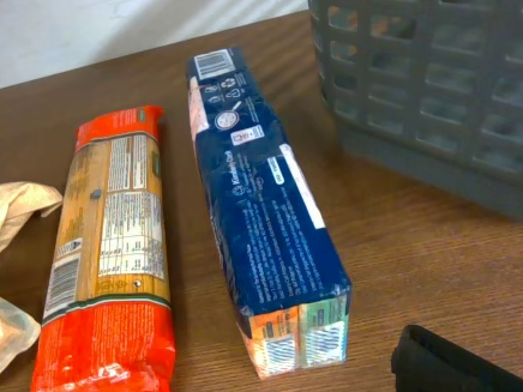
the bag at <108, 259> lateral offset from the fingertips = Left by 6.6 cm
the bag at <108, 259> forward distance from tips along the approach axis = 15.3 cm
